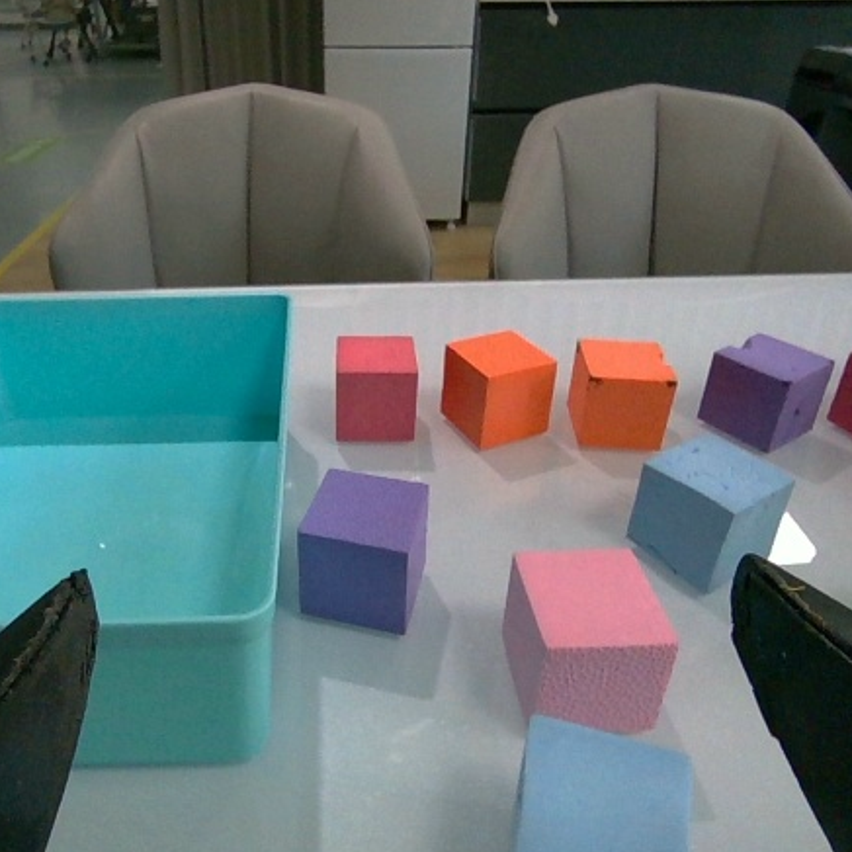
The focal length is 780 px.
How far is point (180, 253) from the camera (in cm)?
101.2
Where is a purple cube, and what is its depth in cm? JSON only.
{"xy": [766, 383], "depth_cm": 54.4}
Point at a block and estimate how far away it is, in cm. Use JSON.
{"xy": [589, 634], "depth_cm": 33.8}
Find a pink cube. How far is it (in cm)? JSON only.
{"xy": [376, 368], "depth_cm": 55.7}
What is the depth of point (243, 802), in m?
0.341
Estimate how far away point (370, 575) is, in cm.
39.9
